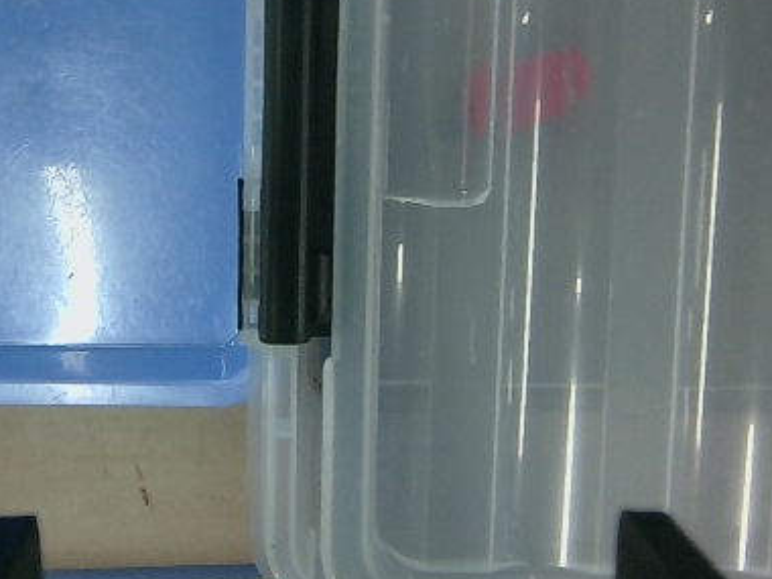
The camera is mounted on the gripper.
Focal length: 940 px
Input: Is the clip at <293, 80> within a radius of 400 mm around the gripper fingertips? Yes or no?
Output: yes
